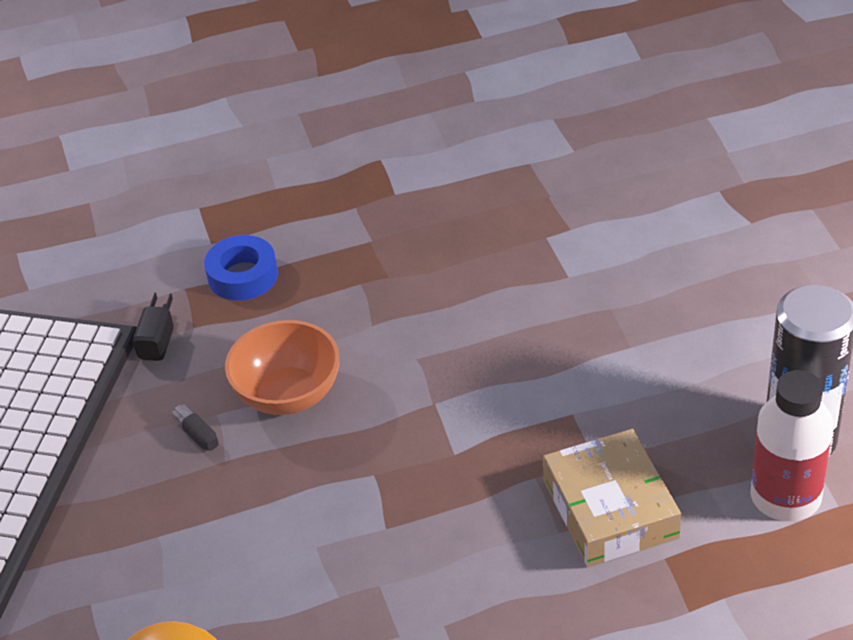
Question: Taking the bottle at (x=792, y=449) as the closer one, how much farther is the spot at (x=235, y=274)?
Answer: About 0.24 m.

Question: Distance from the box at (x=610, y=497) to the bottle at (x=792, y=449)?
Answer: About 0.13 m.

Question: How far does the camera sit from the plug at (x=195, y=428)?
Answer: About 1.26 m.

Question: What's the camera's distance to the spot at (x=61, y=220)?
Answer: About 1.46 m.

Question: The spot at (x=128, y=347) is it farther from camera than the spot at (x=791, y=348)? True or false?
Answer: True.

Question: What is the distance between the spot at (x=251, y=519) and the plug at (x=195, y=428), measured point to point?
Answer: About 0.09 m.

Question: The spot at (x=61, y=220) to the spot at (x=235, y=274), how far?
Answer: About 0.19 m.

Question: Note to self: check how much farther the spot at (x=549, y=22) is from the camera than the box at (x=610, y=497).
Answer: About 0.45 m.

